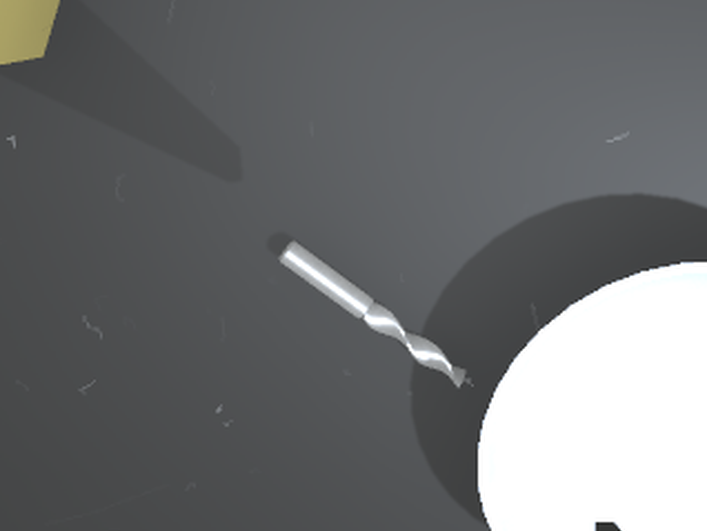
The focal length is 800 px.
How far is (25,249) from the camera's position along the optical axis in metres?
0.25

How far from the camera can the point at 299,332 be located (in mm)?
257

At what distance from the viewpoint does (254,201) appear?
24.4 centimetres

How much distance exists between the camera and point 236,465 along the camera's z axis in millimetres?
274

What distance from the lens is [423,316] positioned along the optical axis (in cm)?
25.3

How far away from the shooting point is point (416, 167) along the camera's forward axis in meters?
0.24

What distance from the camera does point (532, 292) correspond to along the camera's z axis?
0.25m

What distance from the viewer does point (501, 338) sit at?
25.4 cm
